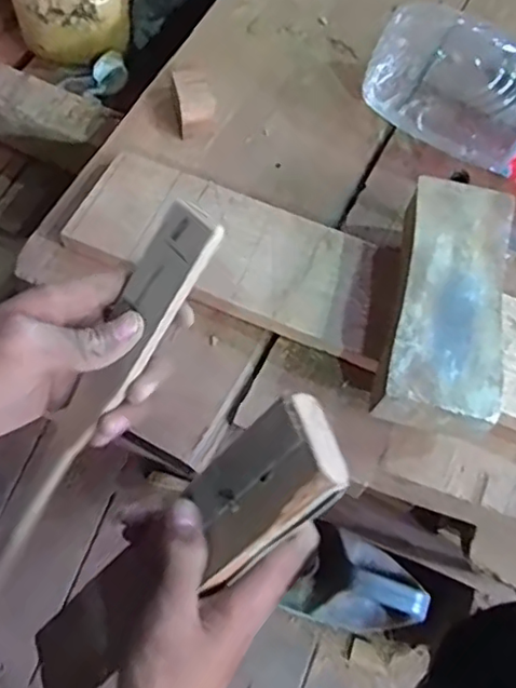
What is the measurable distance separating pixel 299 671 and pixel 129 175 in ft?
2.625

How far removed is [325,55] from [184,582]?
453 mm

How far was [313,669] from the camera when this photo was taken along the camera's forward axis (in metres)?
0.978

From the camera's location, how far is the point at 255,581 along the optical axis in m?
0.309

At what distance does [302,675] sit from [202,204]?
0.782 metres

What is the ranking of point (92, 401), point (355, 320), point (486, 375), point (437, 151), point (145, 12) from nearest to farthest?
point (92, 401)
point (486, 375)
point (355, 320)
point (437, 151)
point (145, 12)

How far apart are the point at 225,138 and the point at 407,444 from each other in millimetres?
275

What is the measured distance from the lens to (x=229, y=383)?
1.440 feet

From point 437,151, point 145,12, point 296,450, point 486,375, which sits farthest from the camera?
point 145,12

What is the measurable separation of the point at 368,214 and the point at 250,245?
0.102 meters

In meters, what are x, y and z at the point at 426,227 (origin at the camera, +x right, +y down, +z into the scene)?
(0.108, -0.074, 0.422)

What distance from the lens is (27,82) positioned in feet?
1.881

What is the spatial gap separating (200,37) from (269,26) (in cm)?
6.2

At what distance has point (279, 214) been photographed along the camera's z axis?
0.472 m

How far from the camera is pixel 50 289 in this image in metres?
0.306

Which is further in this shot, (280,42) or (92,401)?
(280,42)

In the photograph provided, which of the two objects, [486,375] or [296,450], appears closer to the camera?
[296,450]

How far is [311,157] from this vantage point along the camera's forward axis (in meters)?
0.517

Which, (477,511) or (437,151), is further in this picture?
(437,151)

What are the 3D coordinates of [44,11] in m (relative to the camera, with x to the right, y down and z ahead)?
(-0.197, -0.308, 0.604)

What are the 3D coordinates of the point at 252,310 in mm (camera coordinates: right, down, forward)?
(-4, -22, 435)

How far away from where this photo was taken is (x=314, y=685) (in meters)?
0.970

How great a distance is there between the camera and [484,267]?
41.2cm
